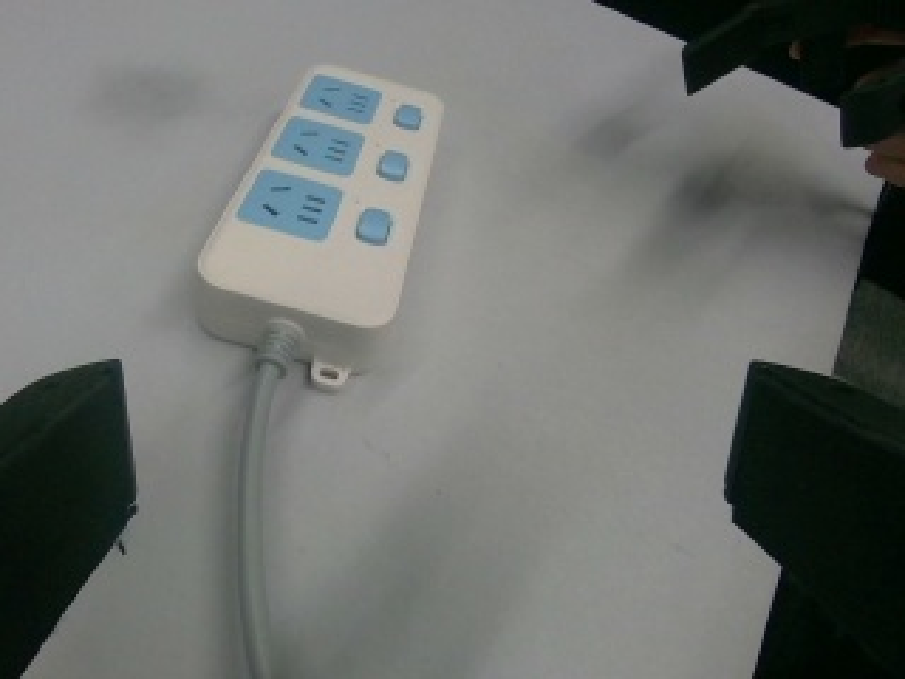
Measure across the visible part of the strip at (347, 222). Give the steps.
Physical size ~ 6.9 cm
Edge pixels: (238, 188), (411, 242)
Size in the image = sqrt((411 - 238)**2 + (242 - 188)**2) = 181 px
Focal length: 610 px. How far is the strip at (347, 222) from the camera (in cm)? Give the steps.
Depth = focal length * physical size / size in the image = 610 * 6.9 / 181 = 23.3 cm
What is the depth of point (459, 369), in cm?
23.4
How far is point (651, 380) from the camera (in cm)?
24.9
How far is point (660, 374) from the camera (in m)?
0.253
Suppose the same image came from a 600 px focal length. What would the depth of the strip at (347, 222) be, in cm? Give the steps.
Depth = focal length * physical size / size in the image = 600 * 6.9 / 181 = 22.9 cm
